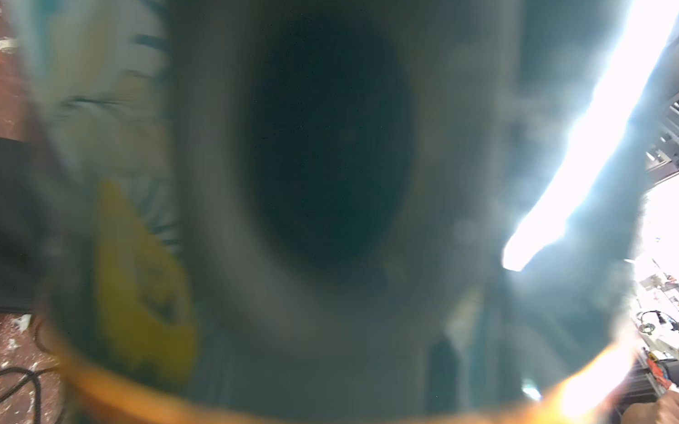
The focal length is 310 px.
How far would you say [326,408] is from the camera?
0.157ft

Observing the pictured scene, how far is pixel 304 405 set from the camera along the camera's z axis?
7.2 cm

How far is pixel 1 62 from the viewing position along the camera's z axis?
0.383 m

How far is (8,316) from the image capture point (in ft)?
0.945

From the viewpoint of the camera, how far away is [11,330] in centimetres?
28.6
